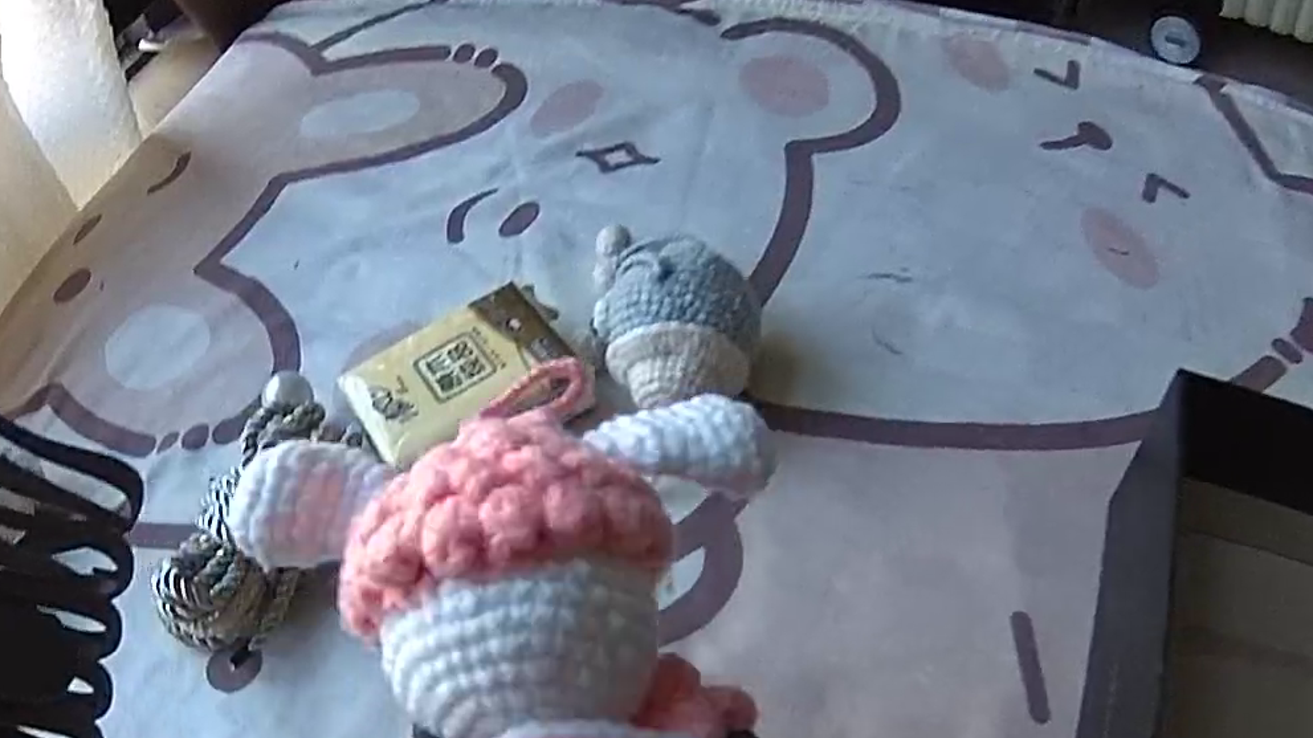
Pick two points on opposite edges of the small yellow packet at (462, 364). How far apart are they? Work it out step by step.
True size ~ 7.2 cm
Edges: (364, 427), (542, 314)
Size in pixels = sqrt((542 - 364)**2 + (427 - 314)**2) = 211 px
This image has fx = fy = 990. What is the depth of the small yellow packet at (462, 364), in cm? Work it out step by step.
Depth = focal length * true size / size in pixels = 990 * 7.2 / 211 = 33.8 cm
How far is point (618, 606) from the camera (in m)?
0.13
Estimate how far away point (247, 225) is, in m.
0.44
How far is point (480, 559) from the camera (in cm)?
13.1
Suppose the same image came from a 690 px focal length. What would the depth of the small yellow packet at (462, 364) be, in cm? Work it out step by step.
Depth = focal length * true size / size in pixels = 690 * 7.2 / 211 = 23.5 cm
